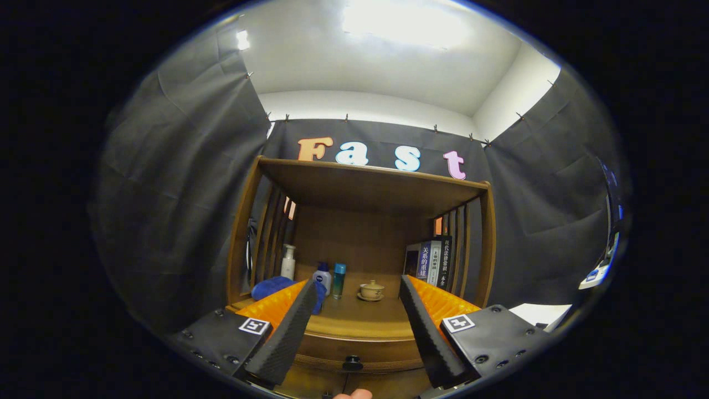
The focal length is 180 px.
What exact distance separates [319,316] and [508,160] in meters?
1.769

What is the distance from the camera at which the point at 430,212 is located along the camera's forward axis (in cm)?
61.5

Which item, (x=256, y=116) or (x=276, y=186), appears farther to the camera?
(x=256, y=116)

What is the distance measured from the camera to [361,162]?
129.5 cm

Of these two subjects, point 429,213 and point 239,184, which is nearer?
point 429,213

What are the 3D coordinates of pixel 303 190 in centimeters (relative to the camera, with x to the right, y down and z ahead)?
(-17.7, -3.3, 54.5)

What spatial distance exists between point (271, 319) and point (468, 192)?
467 millimetres

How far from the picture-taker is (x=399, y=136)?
1428mm

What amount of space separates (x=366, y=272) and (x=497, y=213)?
1.209 meters

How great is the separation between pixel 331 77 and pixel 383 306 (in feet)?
8.794

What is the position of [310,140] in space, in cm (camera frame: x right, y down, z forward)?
(-40.2, -56.2, 135.3)

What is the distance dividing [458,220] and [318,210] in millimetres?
528

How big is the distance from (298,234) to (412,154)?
1119 millimetres

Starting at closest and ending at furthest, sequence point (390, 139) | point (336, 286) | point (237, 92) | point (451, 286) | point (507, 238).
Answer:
1. point (451, 286)
2. point (336, 286)
3. point (237, 92)
4. point (507, 238)
5. point (390, 139)

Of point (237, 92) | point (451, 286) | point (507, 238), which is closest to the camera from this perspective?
point (451, 286)

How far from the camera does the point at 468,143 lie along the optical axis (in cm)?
146.4

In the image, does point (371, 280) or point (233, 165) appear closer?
point (371, 280)

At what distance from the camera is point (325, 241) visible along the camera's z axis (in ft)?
2.201

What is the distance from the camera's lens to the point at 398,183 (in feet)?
1.334

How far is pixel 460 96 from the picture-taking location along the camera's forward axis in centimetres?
181.6

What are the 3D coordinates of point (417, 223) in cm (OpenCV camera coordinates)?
(24.2, 11.1, 70.8)

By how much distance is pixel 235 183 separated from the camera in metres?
0.941

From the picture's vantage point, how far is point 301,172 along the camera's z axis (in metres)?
0.414
